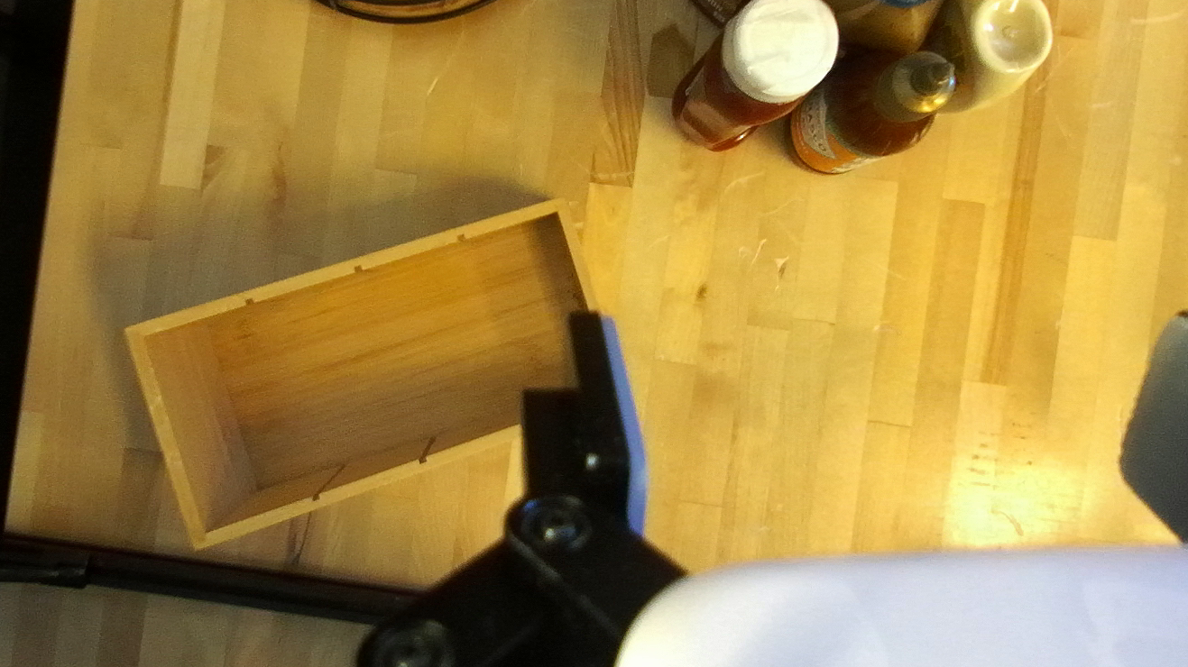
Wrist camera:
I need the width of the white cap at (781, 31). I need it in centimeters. Approximately 5.9cm.
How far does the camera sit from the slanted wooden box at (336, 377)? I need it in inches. About 24.2in.
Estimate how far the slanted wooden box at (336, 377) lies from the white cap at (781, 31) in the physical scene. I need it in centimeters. The distance is about 34.0cm.
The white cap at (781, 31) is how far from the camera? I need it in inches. The white cap at (781, 31) sits about 18.3in away.
